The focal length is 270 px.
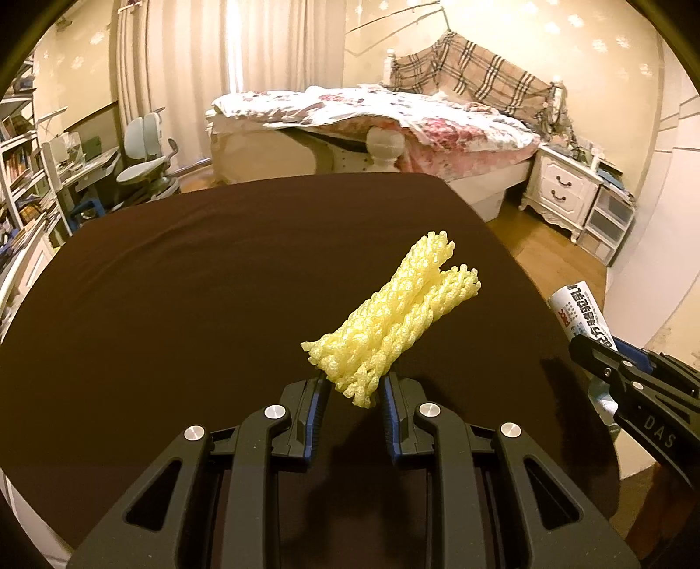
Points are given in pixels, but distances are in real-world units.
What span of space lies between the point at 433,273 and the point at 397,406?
0.205 feet

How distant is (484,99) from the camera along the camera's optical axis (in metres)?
1.58

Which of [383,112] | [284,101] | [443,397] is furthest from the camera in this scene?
[284,101]

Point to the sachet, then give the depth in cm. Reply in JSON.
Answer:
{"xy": [577, 315], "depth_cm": 12.9}

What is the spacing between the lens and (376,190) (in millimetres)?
358

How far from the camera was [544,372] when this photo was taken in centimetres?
16.1

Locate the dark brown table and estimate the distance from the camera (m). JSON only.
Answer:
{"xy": [174, 285], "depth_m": 0.221}

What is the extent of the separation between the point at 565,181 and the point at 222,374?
2.07 metres

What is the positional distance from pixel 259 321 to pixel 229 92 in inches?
109.48

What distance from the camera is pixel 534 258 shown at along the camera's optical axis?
125.1 centimetres

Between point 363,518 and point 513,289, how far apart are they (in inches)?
8.89

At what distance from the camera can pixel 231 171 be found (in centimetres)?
157.4

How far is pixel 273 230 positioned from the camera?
28.3cm

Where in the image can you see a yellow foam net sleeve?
(393, 315)

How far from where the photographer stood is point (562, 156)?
3.965 ft

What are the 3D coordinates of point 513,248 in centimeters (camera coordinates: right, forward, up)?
(91.6, 130.0, 25.8)

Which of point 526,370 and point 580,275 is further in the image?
point 580,275

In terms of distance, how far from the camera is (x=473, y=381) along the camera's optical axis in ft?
0.53

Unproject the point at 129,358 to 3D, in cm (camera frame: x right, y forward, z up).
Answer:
(-18.4, 16.1, -5.3)

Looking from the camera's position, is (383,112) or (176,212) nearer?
(176,212)
